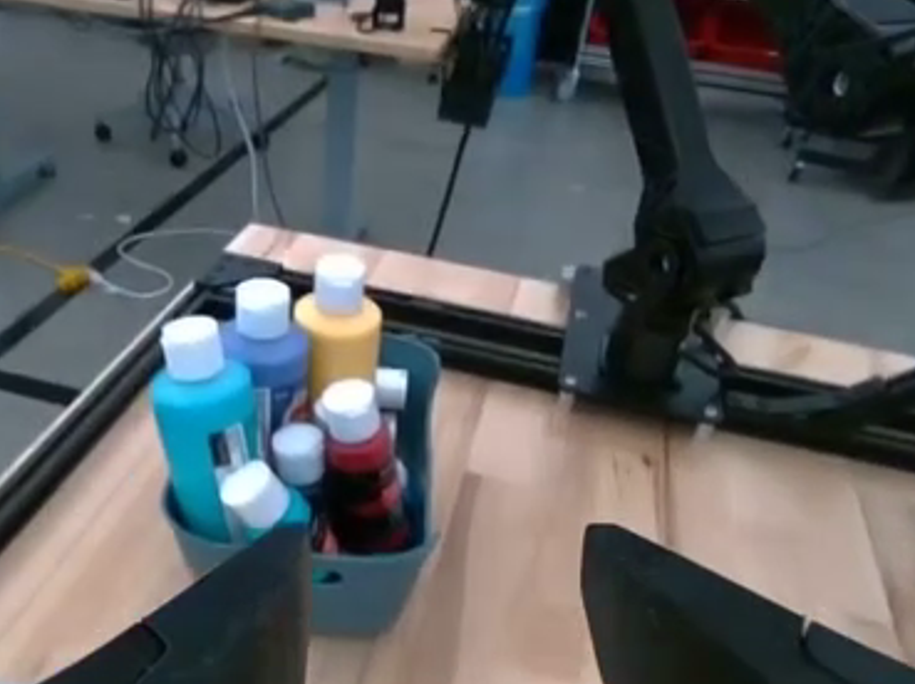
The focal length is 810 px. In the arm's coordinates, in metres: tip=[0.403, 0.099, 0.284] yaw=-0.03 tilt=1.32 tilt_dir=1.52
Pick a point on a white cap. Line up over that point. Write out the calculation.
White cap: at (192, 345)
Going straight down, the gripper lands: below the image
Gap right in the image ≈ -0.089 m
Gap up in the image ≈ 0.249 m
Image right, in the arm's axes = (cos(yaw), sin(yaw)) = (cos(-0.03), sin(-0.03)) = (1.000, -0.030)
Image up, in the arm's axes = (-sin(yaw), cos(yaw)) = (0.030, 1.000)
Move = gap right * image right + gap up * image up = -0.089 * (1.000, -0.030) + 0.249 * (0.030, 1.000) = (-0.082, 0.252) m
New position = tip + move = (0.403, 0.099) + (-0.082, 0.252) = (0.321, 0.351) m
Distance to move = sqrt((-0.082)^2 + 0.252^2) = 0.265 m
Lined up already (within 0.02 m)? 0.265 >= 0.02, so no
